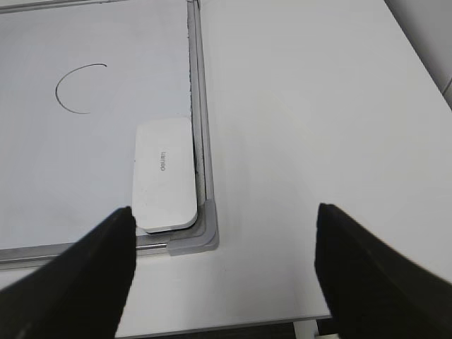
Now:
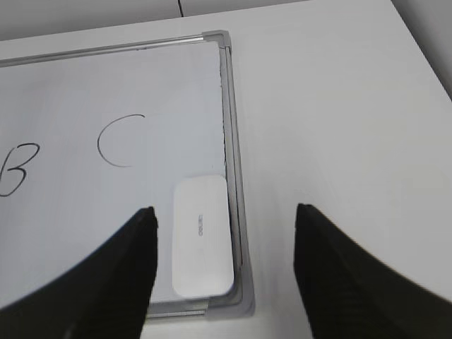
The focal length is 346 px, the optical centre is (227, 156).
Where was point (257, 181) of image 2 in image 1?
[223, 126]
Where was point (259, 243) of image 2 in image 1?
[224, 182]
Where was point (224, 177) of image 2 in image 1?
[190, 121]
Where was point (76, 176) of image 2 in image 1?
[31, 123]
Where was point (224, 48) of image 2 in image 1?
[192, 1]
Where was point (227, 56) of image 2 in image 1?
[195, 9]
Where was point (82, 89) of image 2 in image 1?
[40, 40]
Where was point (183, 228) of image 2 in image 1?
[146, 167]
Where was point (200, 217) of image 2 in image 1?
[163, 154]
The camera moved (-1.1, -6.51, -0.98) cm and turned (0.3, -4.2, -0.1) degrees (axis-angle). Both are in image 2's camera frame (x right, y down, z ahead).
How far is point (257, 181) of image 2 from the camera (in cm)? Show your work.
Same point in image 1: (223, 126)
Lens distortion: small
Without the rotation = (223, 126) rotated by (-0.3, 4.2, 0.1) degrees = (248, 128)
Parallax in y = 128 - 181 = -53 px
Pixels from centre = 128 - 156 = -28 px
Depth = (focal length * move down - pixels from centre * move ahead) / parallax = (346 * (-6.51) - (-28) * (-0.98)) / (-53) = (-2252.46 - 27.44) / (-53) = -2279.9 / (-53) = 43.0 cm
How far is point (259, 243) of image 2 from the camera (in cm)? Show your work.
Same point in image 1: (224, 182)
Lens distortion: small
Without the rotation = (224, 182) rotated by (-0.3, 4.2, 0.1) degrees = (249, 184)
Parallax in y = 184 - 243 = -59 px
Pixels from centre = 184 - 156 = 28 px
Depth = (focal length * move down - pixels from centre * move ahead) / parallax = (346 * (-6.51) - 28 * (-0.98)) / (-59) = (-2252.46 - (-27.44)) / (-59) = -2225.02 / (-59) = 37.7 cm
